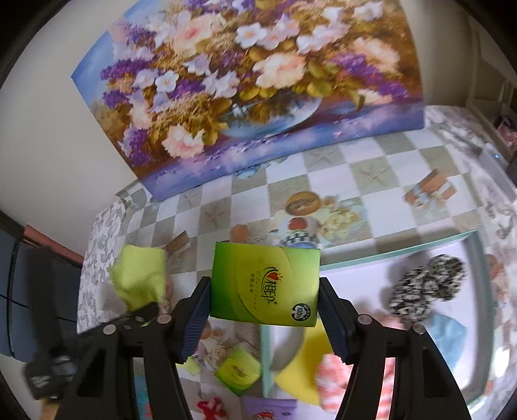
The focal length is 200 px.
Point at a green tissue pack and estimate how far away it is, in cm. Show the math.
Position in the image: (265, 284)
Endpoints: (210, 280), (318, 289)
Size in pixels = sqrt((318 - 210)**2 + (289 - 280)**2) = 108 px
True size ~ 6.1 cm
Distance = focal length * true size / size in pixels = 200 * 6.1 / 108 = 11.3 cm
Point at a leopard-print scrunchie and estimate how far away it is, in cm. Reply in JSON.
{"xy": [426, 287], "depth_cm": 14.7}
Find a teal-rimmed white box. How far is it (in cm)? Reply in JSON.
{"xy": [355, 261], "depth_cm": 19.7}
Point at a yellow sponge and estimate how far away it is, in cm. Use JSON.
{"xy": [303, 375], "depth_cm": 15.8}
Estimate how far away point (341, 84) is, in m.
0.22
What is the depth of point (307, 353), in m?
0.17
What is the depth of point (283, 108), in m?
0.26
